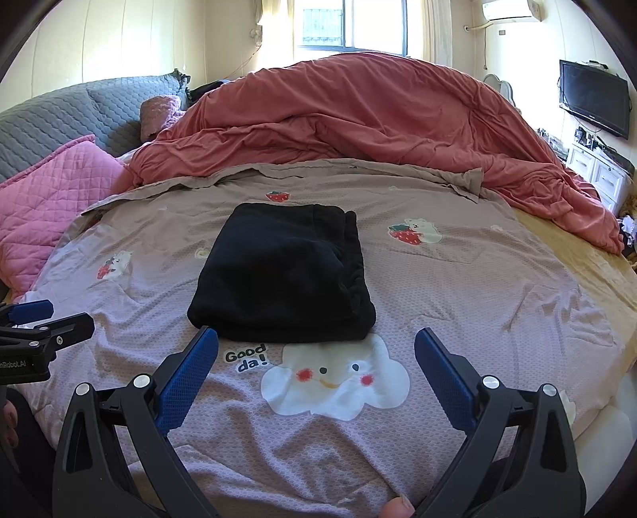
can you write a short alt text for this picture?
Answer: a folded black garment lies on a bed with a cartoon cloud print, with gripper jaws in the foreground.
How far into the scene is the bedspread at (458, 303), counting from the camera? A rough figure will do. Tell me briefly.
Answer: Somewhere near 28 cm.
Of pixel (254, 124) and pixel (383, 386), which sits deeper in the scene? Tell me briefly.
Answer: It's pixel (254, 124).
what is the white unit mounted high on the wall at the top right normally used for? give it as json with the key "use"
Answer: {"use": "cooling the air in a room"}
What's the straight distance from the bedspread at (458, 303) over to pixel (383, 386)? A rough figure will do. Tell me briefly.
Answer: I'd say 16 cm.
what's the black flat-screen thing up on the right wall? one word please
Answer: tv
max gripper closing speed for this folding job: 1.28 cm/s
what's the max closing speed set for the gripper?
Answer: the max gripper closing speed is 1.28 cm/s.
